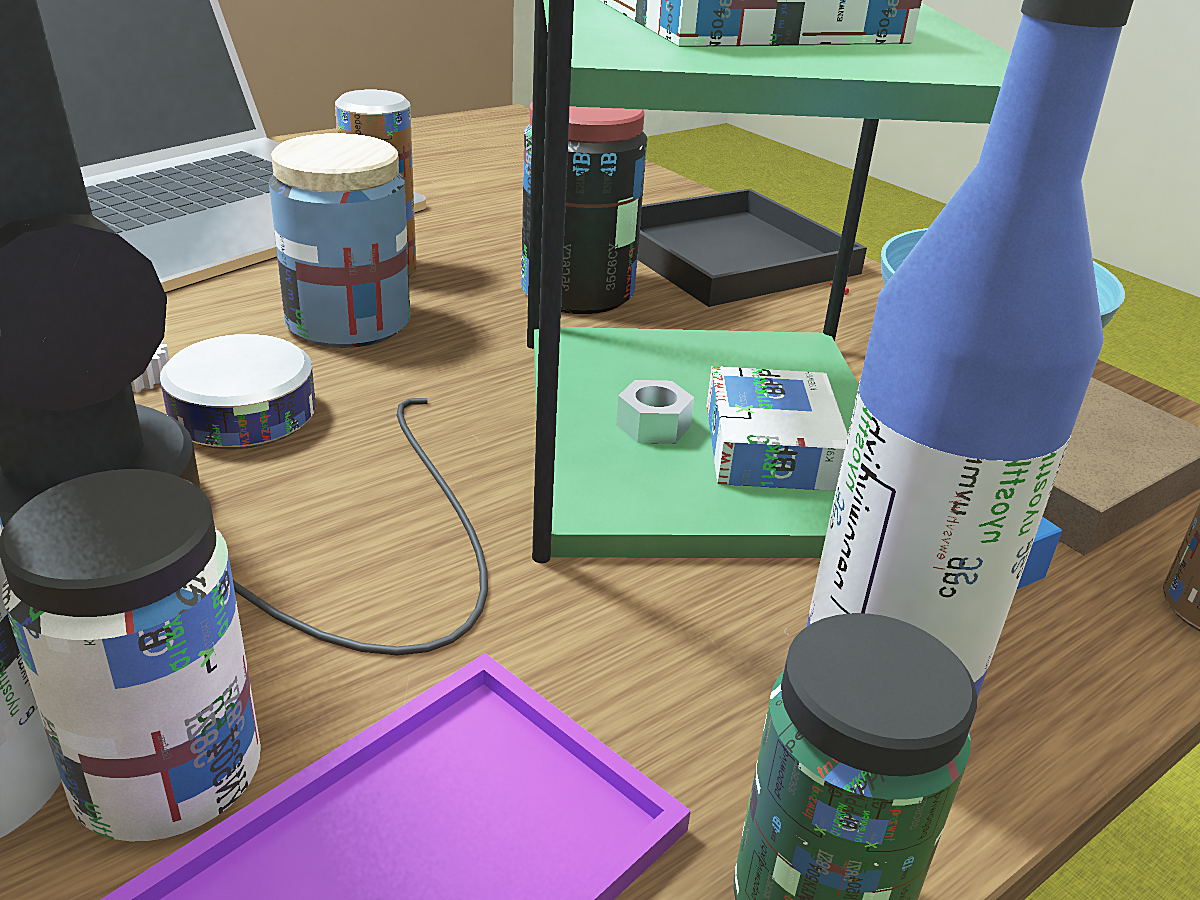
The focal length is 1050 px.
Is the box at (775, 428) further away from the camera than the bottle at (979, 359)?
yes

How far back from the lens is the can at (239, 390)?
approximately 58.9 centimetres

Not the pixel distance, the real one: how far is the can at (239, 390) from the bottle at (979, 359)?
approximately 41.1 centimetres

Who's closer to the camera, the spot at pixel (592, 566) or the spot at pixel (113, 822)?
the spot at pixel (113, 822)

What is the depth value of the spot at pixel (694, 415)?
approximately 63.5 centimetres

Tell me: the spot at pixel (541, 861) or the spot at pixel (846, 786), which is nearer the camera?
the spot at pixel (846, 786)

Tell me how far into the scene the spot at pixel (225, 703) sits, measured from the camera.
approximately 37.0 centimetres

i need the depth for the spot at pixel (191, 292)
approximately 77.2 centimetres

